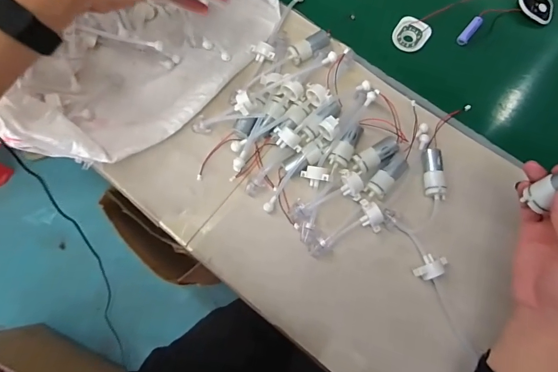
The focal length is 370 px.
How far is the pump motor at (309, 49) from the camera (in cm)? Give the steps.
Edge pixels: (289, 59), (330, 35)
Actual span ≈ 6.6 cm
Span in pixels = √((330 - 289)² + (59 - 35)²) = 48 px
Depth = focal length · actual span / span in pixels = 370 · 6.6 / 48 = 50.9 cm
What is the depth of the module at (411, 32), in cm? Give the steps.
Edge pixels: (420, 20), (400, 50)
Actual span ≈ 5.4 cm
Span in pixels = √((420 - 400)² + (50 - 20)²) = 36 px
Depth = focal length · actual span / span in pixels = 370 · 5.4 / 36 = 55.5 cm
